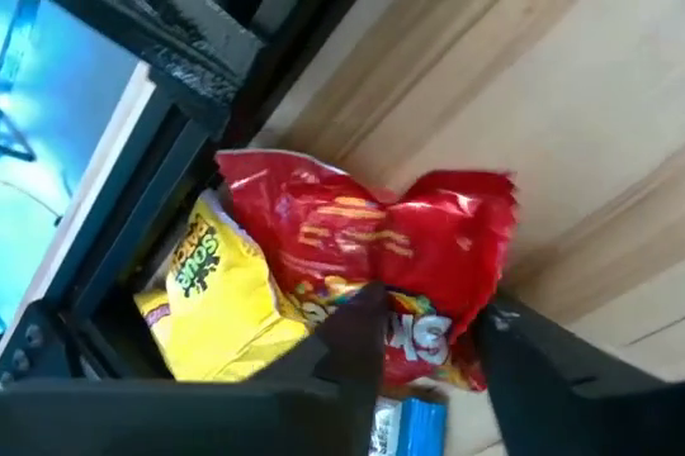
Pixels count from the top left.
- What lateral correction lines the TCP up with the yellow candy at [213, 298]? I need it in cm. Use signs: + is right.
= -6.1
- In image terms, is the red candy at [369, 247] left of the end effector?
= Yes
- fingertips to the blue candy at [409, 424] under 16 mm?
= No
